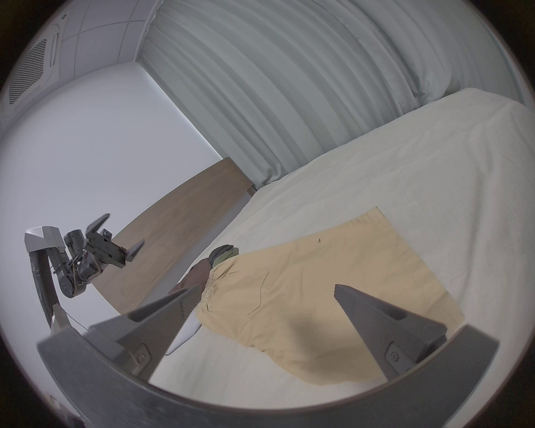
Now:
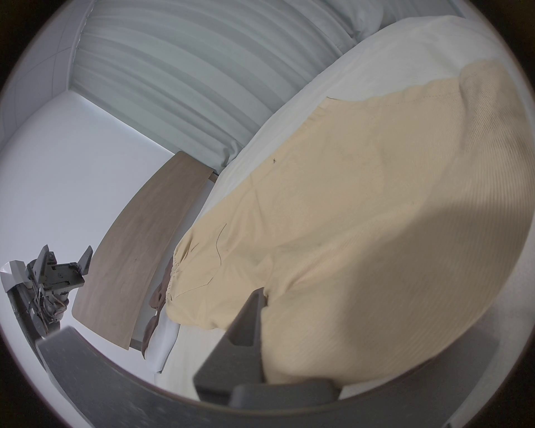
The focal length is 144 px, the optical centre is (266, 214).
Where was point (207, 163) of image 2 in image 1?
[249, 176]
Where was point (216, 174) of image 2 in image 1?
[254, 188]
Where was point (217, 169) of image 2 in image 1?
[256, 184]
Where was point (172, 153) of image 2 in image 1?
[220, 157]
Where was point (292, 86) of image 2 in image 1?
[347, 131]
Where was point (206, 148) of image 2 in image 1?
[252, 163]
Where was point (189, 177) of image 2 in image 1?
[229, 185]
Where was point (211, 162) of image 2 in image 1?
[253, 176]
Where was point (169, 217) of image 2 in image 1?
[202, 217]
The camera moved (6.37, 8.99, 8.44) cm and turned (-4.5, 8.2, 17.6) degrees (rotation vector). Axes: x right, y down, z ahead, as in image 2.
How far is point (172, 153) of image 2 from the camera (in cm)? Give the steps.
In image 1: (220, 157)
Lens distortion: too large to triangulate
Estimated depth ≈ 117.1 cm
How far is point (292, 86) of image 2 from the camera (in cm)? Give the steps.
In image 1: (347, 131)
Lens distortion: too large to triangulate
Estimated depth ≈ 74.3 cm
